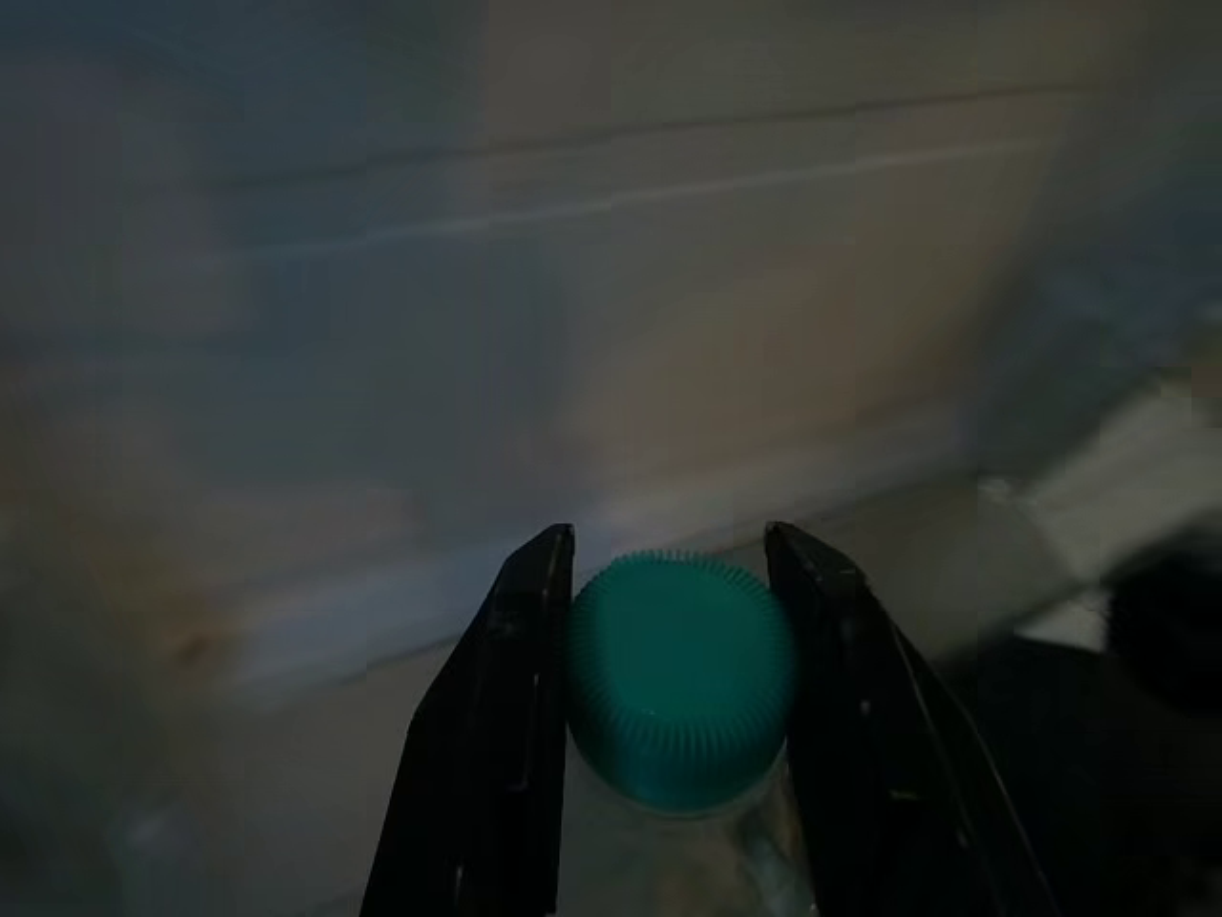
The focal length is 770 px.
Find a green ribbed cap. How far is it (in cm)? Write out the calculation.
Position in the image: (680, 644)
Opposite edges: (681, 554), (681, 812)
Size in pixels = 812 - 554 = 258 px
Real size: about 3.0 cm
Distance from the camera = focal length * real size / size in pixels = 770 * 3.0 / 258 = 9.0 cm
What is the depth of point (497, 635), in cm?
8.6
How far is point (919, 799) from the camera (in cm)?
6.6
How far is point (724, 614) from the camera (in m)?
0.089
